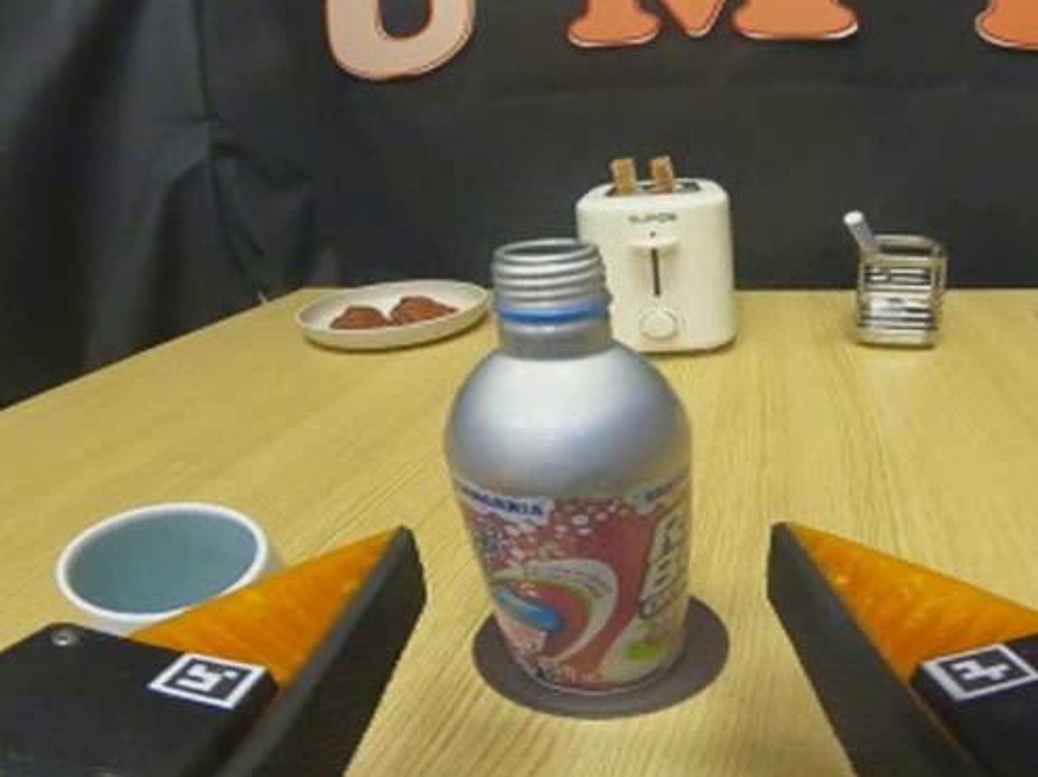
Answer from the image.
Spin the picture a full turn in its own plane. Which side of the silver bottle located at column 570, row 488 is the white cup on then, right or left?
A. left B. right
A. left
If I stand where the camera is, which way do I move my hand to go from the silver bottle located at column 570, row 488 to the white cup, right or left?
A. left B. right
A. left
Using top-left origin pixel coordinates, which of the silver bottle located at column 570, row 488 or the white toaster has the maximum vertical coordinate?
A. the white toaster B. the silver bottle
B. the silver bottle
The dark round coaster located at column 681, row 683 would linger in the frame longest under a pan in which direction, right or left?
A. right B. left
A. right
